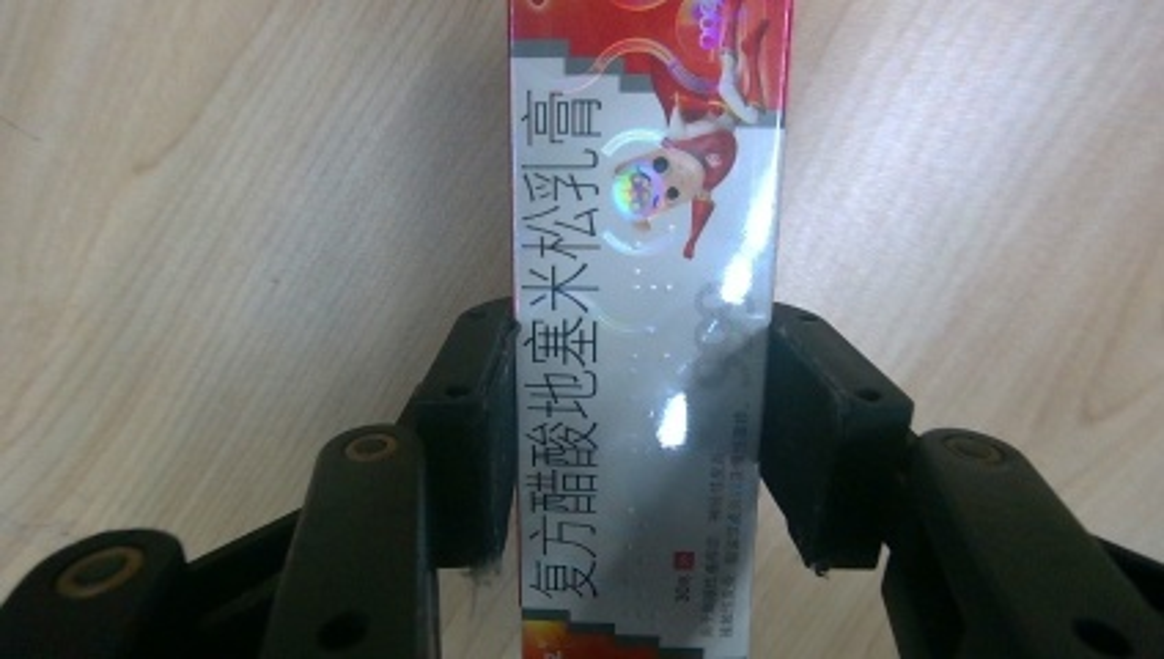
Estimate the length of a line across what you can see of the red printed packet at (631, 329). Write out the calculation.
Real size: about 3.6 cm
Edge pixels: (522, 329), (764, 329)
Apparent size = 764 - 522 = 242 px
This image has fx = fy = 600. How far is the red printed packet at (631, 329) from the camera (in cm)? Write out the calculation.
Distance from the camera = focal length * real size / apparent size = 600 * 3.6 / 242 = 8.9 cm
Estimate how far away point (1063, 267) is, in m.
0.14
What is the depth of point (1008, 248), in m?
0.14
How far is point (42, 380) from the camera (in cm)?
15.3
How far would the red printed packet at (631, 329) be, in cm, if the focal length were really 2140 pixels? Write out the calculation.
Distance from the camera = focal length * real size / apparent size = 2140 * 3.6 / 242 = 31.8 cm
